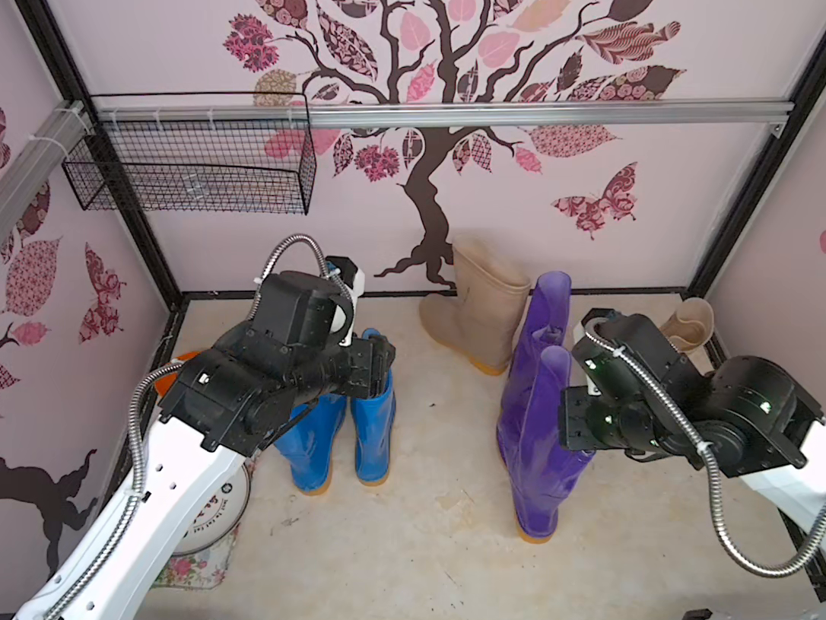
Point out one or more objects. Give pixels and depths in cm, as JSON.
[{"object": "horizontal aluminium rail", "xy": [160, 116], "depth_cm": 91.9}, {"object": "diagonal aluminium rail", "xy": [11, 202], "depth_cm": 72.5}, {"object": "black wire basket", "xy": [185, 170], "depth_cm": 123.6}]
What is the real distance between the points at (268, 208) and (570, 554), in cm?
73.7
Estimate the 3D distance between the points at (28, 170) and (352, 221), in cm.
55.6
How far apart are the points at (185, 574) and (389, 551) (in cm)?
31.4
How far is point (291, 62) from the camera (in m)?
0.886
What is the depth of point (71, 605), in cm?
38.0
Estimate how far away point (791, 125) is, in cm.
94.6
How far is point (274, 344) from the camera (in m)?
0.471
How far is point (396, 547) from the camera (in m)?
0.882
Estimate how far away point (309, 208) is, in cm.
90.6
